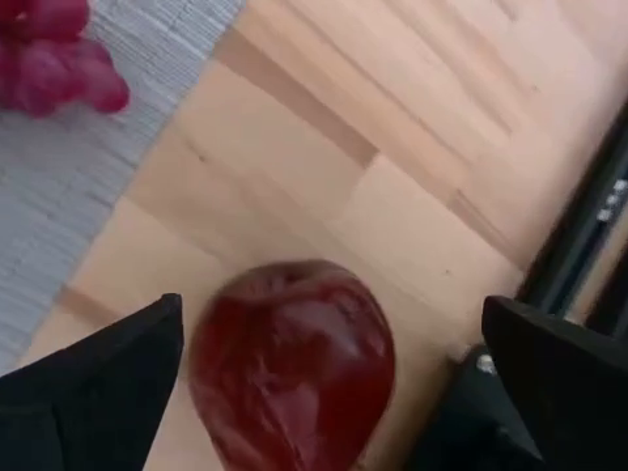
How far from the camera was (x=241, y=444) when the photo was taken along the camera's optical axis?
159 mm

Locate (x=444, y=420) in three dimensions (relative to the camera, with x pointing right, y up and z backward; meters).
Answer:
(0.067, -0.096, -0.219)

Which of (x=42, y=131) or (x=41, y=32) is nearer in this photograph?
(x=41, y=32)

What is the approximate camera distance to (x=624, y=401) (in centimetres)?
6.8

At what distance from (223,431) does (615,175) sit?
10.27 inches

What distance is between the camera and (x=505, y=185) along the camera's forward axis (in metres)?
0.242

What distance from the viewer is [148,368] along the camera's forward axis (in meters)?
0.083

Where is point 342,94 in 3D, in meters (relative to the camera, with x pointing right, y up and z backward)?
(0.014, 0.069, -0.210)

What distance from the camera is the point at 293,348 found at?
15.8 cm

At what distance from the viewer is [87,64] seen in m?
0.147

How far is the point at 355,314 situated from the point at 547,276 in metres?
0.137

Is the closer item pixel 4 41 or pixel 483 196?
pixel 4 41

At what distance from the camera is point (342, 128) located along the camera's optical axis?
210 mm

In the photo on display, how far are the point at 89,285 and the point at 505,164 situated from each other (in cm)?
22.2

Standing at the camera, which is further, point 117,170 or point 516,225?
point 516,225

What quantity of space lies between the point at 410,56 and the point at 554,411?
18.9cm

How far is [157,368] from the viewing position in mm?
87

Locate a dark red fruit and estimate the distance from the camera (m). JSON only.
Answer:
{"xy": [292, 366], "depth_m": 0.155}
